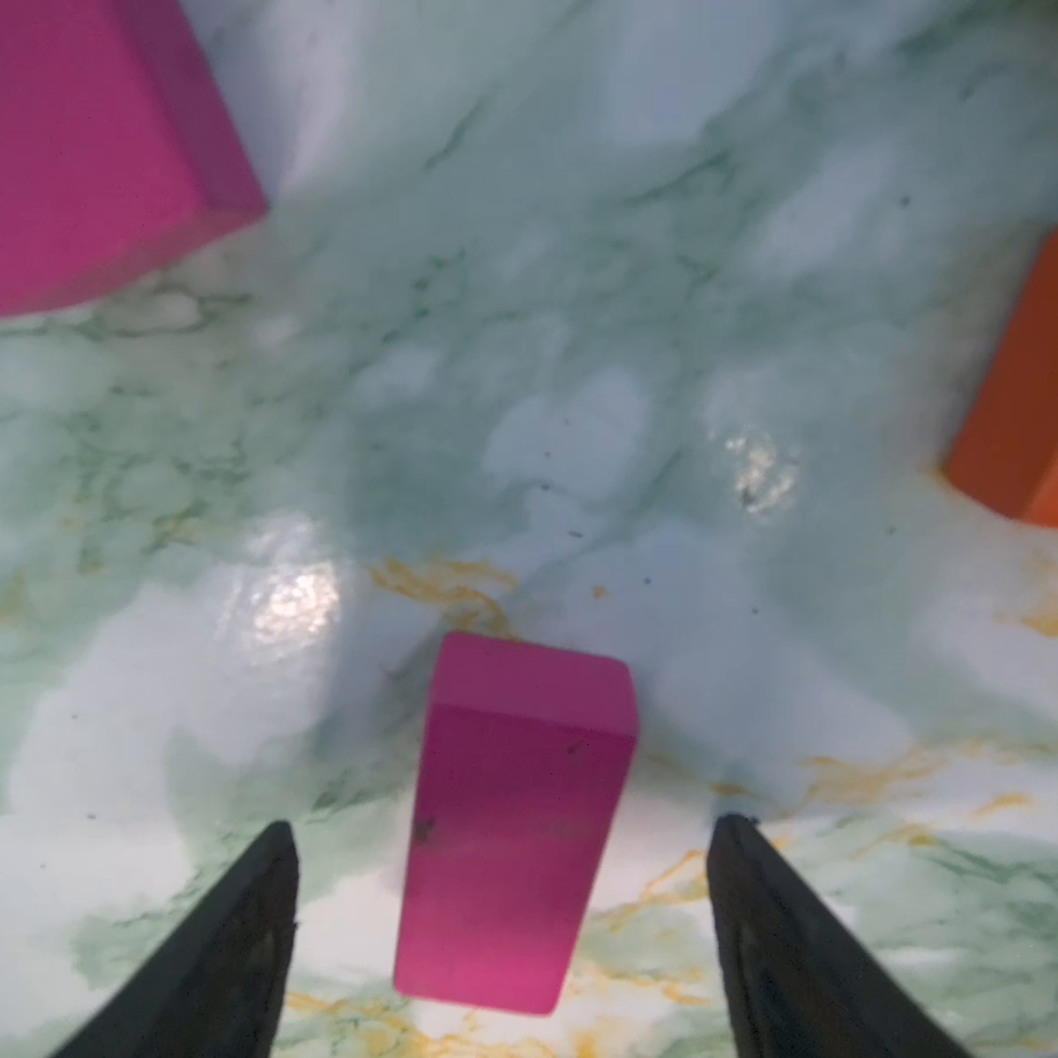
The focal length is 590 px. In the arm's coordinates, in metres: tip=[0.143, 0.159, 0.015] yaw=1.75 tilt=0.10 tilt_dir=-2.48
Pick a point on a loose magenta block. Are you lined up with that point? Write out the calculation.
Loose magenta block: at (514, 733)
Spot straight below the gripper: (490, 854)
Offset right in the picture ≈ 0.003 m
Offset up in the picture ≈ 0.029 m
Picture right, in the arm's axes = (cos(yaw), sin(yaw)) = (cos(1.75), sin(1.75)) = (-0.178, 0.984)
Picture up, in the arm's axes = (-sin(yaw), cos(yaw)) = (-0.984, -0.178)
Move = offset right · picture right + offset up · picture up = 0.003 · (-0.178, 0.984) + 0.029 · (-0.984, -0.178) = (-0.029, -0.002) m
Target = tip + move = (0.143, 0.159) + (-0.029, -0.002) = (0.114, 0.157) m
Distance to move = √((-0.029)² + (-0.002)²) = 0.029 m
Lined up (within 0.02 m)? 0.029 ≥ 0.02, so no
